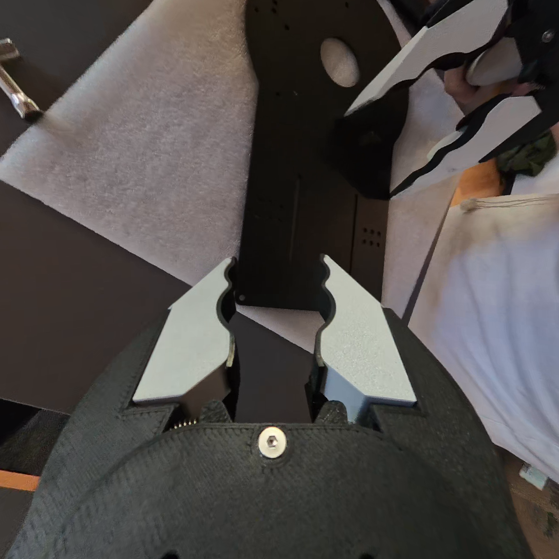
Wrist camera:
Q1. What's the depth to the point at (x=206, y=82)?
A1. It's about 15.0 centimeters away.

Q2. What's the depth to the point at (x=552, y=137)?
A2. It's about 199.7 centimeters away.

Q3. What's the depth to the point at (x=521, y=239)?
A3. It's about 24.5 centimeters away.

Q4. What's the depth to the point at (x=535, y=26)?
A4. It's about 14.1 centimeters away.

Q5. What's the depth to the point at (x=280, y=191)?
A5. It's about 16.9 centimeters away.

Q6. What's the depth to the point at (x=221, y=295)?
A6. It's about 10.0 centimeters away.

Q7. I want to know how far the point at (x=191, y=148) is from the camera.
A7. The depth is 14.6 centimeters.

